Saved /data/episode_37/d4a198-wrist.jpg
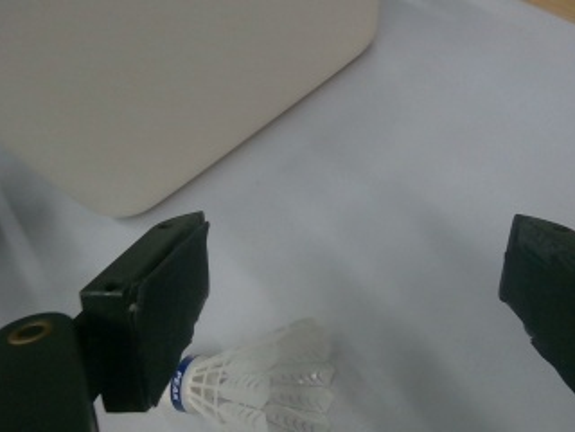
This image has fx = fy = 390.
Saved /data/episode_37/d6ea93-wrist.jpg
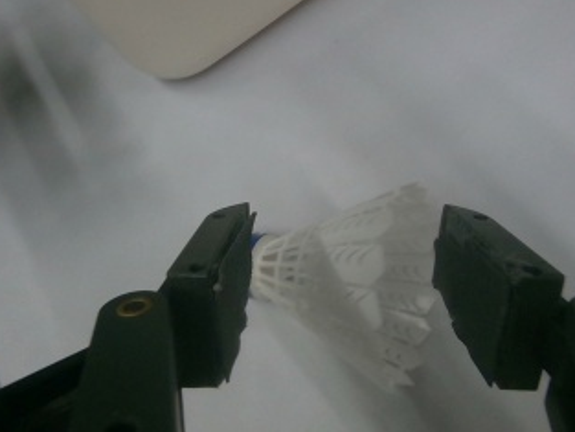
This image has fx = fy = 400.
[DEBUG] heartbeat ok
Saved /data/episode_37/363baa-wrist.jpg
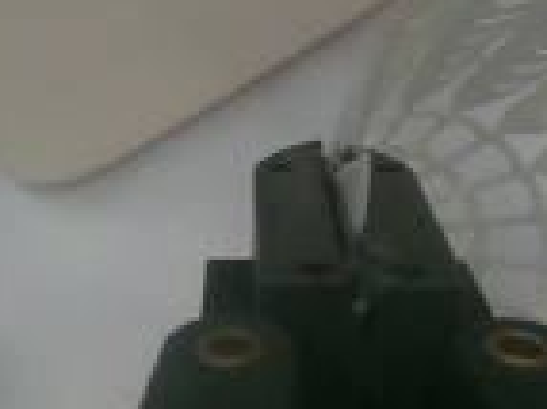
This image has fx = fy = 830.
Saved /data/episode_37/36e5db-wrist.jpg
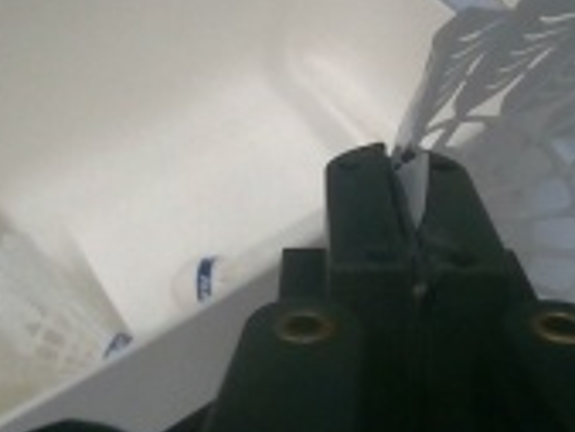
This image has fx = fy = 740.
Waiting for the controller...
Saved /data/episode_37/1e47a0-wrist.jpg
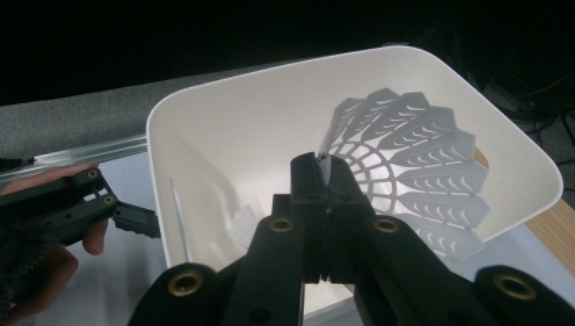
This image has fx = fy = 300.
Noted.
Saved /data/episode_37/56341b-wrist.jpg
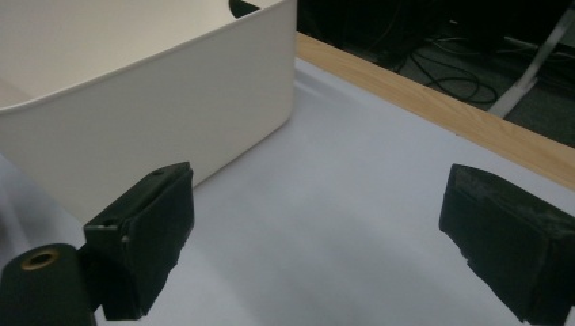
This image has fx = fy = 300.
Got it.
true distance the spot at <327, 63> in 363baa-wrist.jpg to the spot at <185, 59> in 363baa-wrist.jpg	6.2 centimetres
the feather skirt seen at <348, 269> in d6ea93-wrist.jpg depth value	11.1 centimetres
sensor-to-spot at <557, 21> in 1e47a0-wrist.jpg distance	108.8 centimetres
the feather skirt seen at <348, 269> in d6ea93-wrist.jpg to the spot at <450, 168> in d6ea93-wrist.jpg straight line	8.4 centimetres
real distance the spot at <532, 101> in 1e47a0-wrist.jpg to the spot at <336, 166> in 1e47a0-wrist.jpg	166.8 centimetres
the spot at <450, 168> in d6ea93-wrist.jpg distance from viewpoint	16.6 centimetres
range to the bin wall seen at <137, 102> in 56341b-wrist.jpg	19.0 centimetres
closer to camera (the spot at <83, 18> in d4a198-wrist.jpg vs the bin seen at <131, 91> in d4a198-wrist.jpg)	The spot at <83, 18> in d4a198-wrist.jpg
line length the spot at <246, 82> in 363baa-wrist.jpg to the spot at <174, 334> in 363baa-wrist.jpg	19.8 centimetres
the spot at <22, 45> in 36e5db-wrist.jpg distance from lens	31.6 centimetres
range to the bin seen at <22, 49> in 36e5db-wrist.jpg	31.7 centimetres
